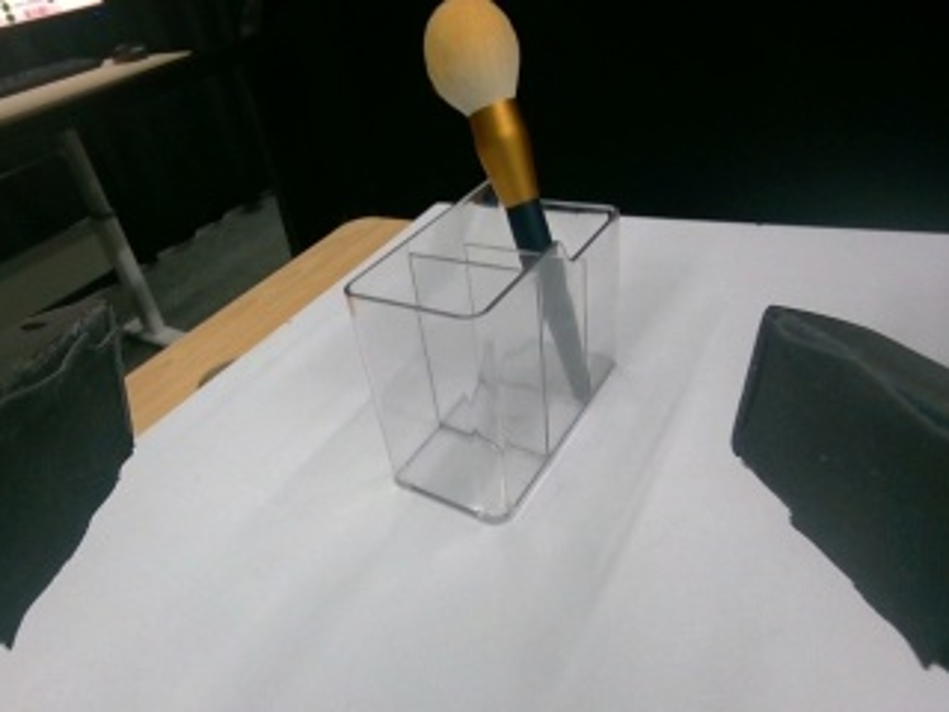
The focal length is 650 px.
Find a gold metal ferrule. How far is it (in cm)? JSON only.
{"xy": [502, 137], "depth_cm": 29.2}
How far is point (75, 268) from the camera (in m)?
1.737
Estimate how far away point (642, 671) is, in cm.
20.7
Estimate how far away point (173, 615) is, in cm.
26.1
